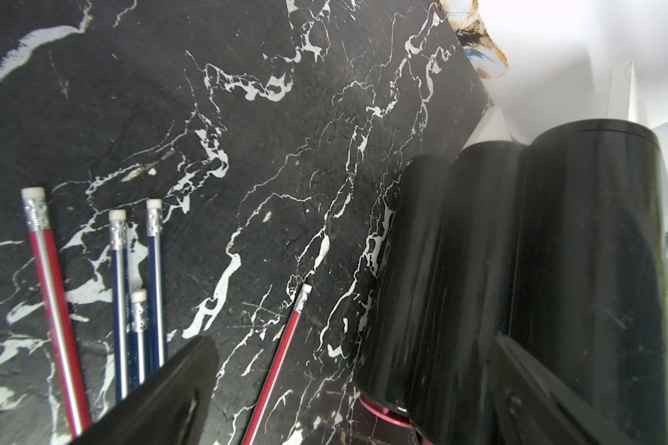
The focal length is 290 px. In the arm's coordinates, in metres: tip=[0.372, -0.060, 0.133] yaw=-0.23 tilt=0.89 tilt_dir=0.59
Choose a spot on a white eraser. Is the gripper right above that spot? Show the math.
White eraser: pixel (31, 193)
Where the gripper would land: (234, 294)
Gap right in the picture ≈ -0.095 m
Gap up in the picture ≈ 0.055 m
Picture right, in the arm's axes = (cos(yaw), sin(yaw)) = (cos(-0.23), sin(-0.23)) = (0.974, -0.228)
Picture up, in the arm's axes = (-sin(yaw), cos(yaw)) = (0.228, 0.974)
Move = gap right × picture right + gap up × picture up = -0.095 × (0.974, -0.228) + 0.055 × (0.228, 0.974) = (-0.080, 0.075) m
Target = tip + move = (0.372, -0.060) + (-0.080, 0.075) = (0.292, 0.015) m
Distance to move = √((-0.080)² + 0.075²) = 0.110 m
Lined up (within 0.02 m)? 0.110 ≥ 0.02, so no
